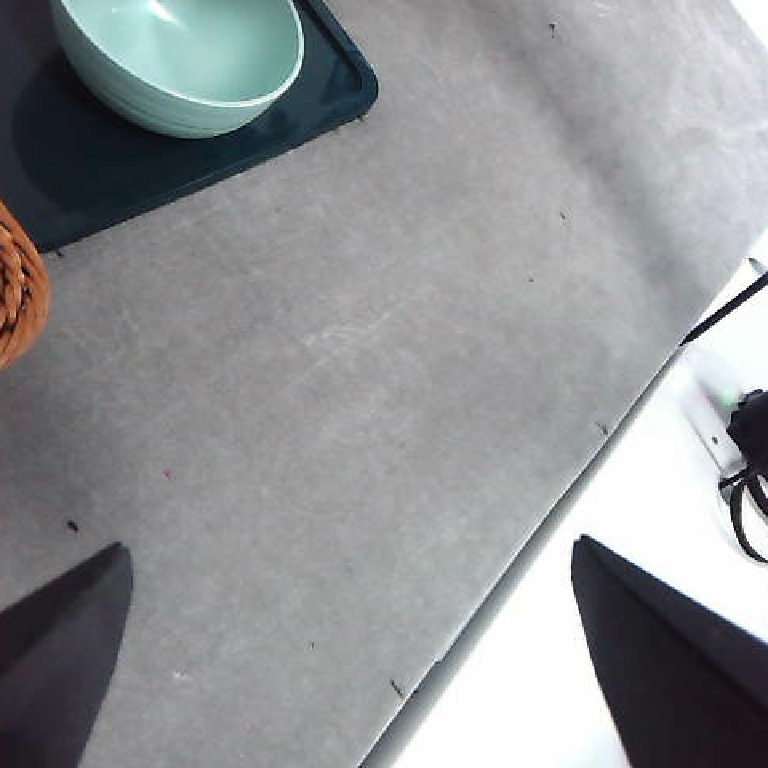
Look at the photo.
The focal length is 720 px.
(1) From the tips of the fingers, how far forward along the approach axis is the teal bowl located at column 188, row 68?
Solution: 32.3 centimeters
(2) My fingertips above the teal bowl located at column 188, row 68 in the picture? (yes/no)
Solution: no
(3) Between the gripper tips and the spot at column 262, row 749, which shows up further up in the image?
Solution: the gripper tips
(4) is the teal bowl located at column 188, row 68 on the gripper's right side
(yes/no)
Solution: no
